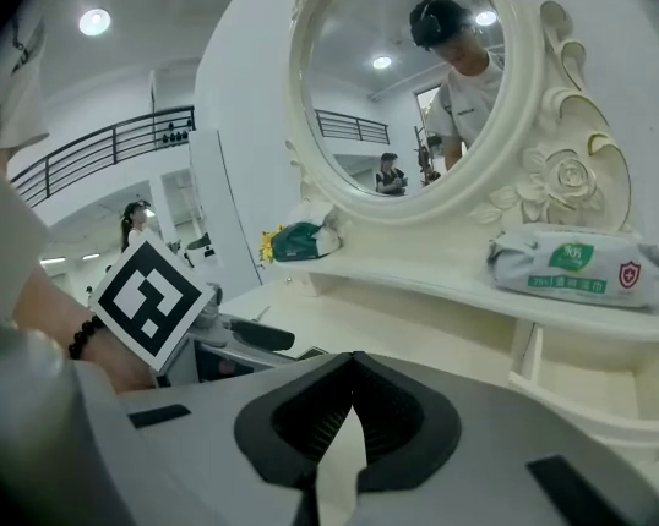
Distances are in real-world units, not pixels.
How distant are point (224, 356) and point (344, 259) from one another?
282 mm

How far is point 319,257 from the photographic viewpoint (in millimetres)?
414

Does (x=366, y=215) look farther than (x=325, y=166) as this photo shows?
No

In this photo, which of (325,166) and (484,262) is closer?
(484,262)

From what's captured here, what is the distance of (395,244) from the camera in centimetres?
33.6

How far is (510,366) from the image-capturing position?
0.427ft

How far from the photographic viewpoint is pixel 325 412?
76mm

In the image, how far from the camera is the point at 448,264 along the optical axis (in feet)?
0.705

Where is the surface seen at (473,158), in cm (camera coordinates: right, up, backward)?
(17.6, 13.3, -17.1)

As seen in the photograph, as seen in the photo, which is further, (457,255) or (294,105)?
(294,105)

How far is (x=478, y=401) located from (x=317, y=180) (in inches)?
18.53

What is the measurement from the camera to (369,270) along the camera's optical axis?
0.267m

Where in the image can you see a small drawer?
(609, 384)

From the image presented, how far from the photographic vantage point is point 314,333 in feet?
1.049

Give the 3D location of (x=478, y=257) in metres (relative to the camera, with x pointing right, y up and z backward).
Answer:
(0.204, 0.008, -0.208)

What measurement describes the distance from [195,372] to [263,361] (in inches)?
1.93

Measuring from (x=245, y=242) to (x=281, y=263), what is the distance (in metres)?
1.261

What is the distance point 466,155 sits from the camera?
0.179m
